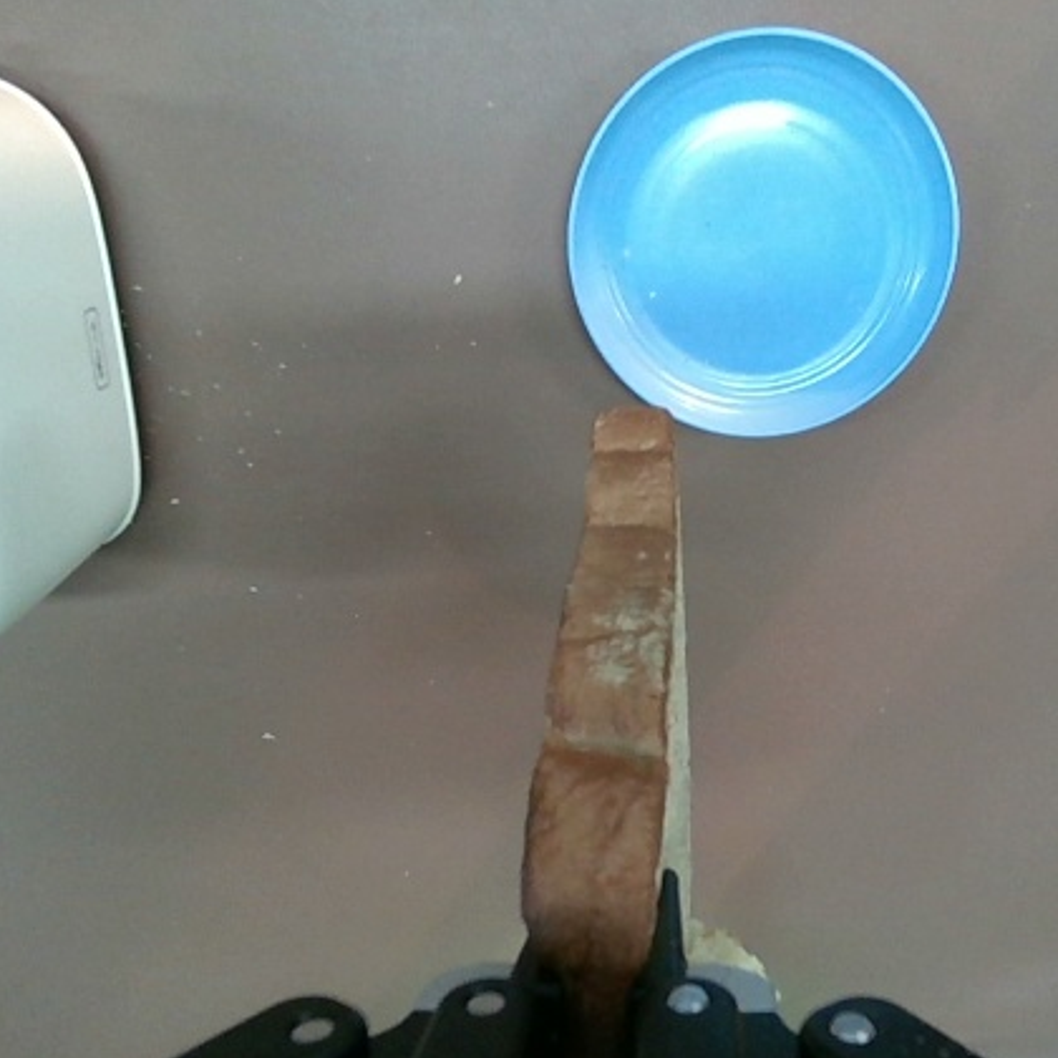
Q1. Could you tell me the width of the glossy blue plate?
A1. Around 0.199 m, I'd say.

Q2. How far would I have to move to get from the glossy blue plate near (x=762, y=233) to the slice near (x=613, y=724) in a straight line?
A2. The distance is about 0.420 m.

